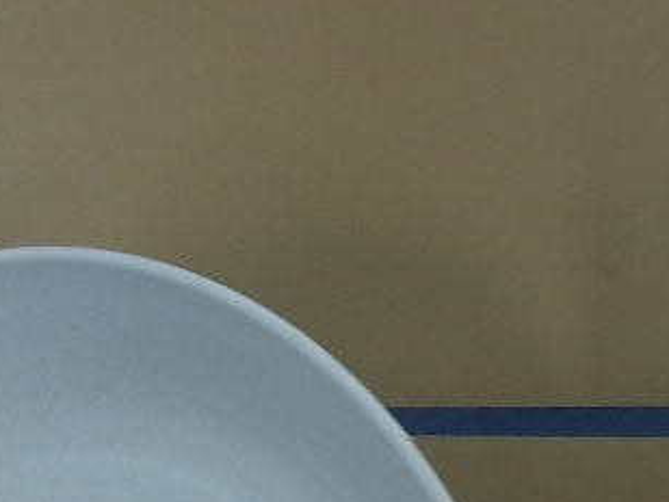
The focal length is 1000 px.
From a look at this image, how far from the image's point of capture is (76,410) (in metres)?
0.21

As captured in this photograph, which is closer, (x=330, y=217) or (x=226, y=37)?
(x=330, y=217)

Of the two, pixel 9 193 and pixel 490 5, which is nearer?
pixel 490 5

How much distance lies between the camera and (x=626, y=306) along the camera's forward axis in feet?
1.06

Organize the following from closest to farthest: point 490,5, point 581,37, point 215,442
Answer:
point 215,442 → point 581,37 → point 490,5

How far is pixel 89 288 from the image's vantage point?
19.6cm

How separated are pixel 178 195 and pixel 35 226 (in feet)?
0.24

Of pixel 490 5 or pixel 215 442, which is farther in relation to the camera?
pixel 490 5

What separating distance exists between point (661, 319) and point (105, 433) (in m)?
0.19

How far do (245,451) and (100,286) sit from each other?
0.135 feet

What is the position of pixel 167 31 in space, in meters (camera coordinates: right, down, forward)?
(-0.073, -0.097, 0.473)

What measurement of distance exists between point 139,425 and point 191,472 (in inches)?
0.55

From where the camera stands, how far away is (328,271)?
382 mm

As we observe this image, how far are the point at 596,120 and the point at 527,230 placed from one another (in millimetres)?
48

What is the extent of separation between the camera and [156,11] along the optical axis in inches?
18.93

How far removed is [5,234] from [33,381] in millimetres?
277

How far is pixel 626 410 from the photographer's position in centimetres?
30.9

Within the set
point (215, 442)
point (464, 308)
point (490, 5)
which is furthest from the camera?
point (490, 5)

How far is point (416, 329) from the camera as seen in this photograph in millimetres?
355

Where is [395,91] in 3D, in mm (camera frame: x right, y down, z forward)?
(24, -62, 401)

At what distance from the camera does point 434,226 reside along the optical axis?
369 millimetres

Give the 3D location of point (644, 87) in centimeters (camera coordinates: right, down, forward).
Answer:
(11.0, -5.9, 35.3)

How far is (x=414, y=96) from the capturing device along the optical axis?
1.300 feet
